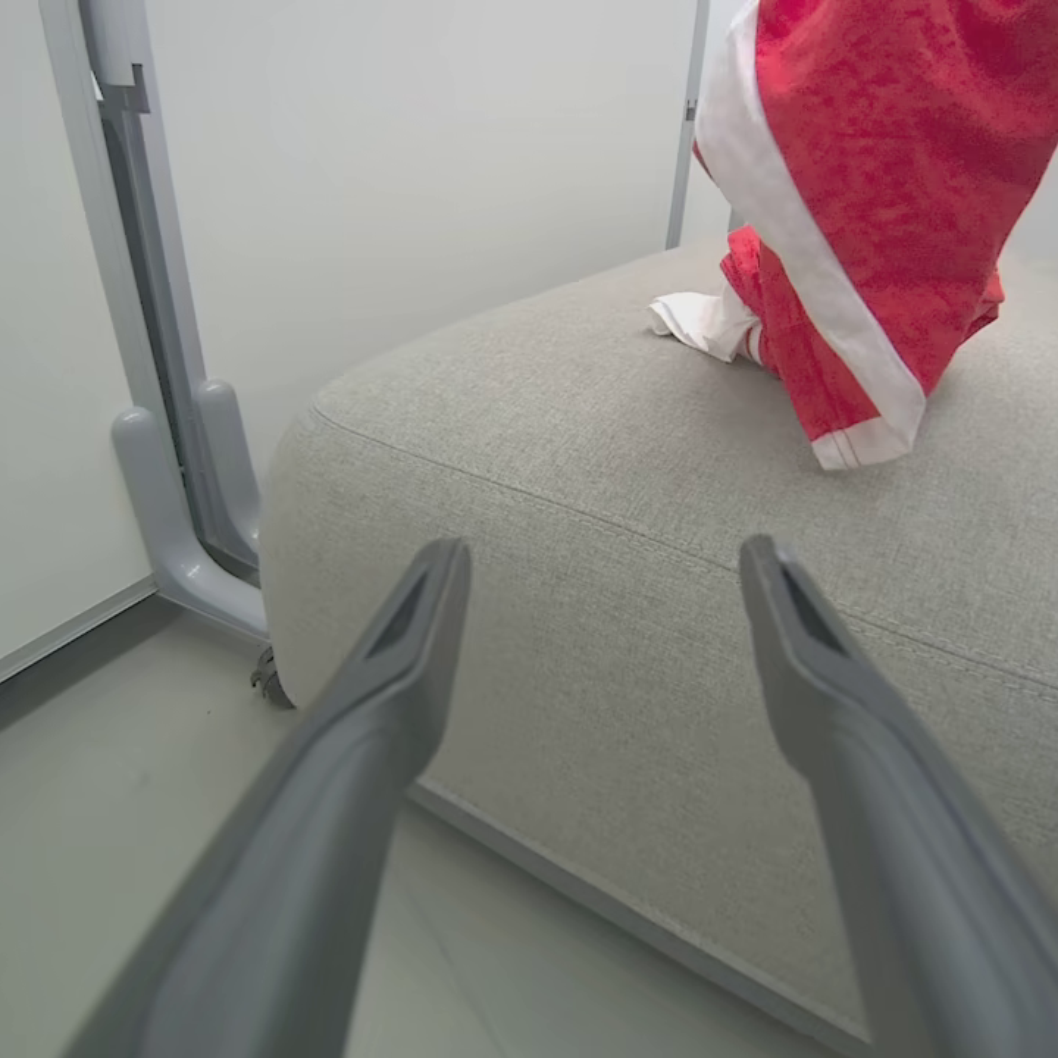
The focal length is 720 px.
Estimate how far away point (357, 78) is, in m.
0.70
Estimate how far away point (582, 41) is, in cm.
100.5
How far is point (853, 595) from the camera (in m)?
0.31
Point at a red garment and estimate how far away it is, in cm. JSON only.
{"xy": [891, 105], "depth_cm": 25.0}
